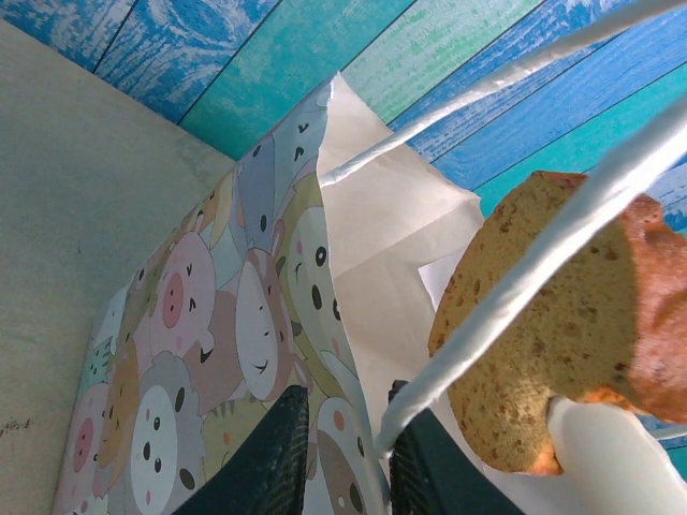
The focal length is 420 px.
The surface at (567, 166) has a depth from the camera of 61.5cm.
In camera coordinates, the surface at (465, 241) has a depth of 23.5cm.
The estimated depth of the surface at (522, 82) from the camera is 49.5cm.
